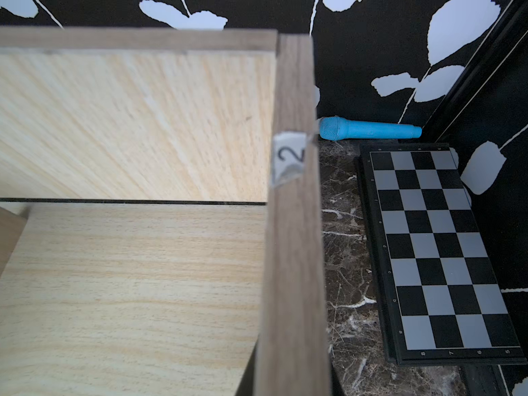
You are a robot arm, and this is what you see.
Operator: Could you tell me whether the chequered board would fit into a gap 8 centimeters wide? True or false?
Robot: false
Operator: If I drew a straight line from the chequered board at (450, 321) to the blue toy microphone at (336, 128), how long would it be? Roughly is fine.
Robot: 37 centimeters
